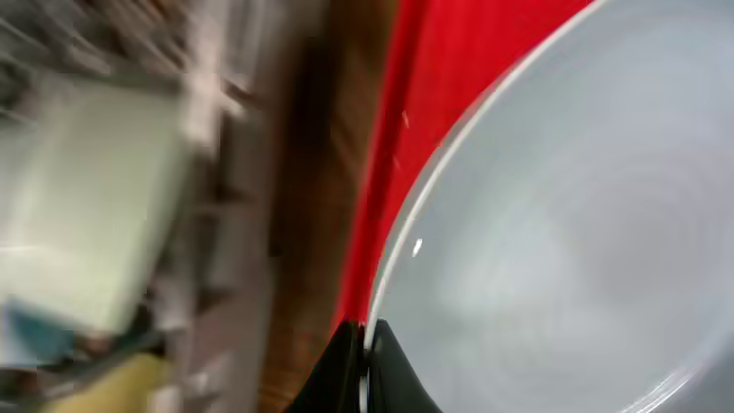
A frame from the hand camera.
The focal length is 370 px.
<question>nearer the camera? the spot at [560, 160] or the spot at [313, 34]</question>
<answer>spot at [560, 160]</answer>
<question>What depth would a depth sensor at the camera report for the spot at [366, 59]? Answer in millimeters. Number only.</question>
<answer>220</answer>
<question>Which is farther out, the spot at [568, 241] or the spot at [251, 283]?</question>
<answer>spot at [251, 283]</answer>
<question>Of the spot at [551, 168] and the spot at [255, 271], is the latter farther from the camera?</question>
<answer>Yep.</answer>
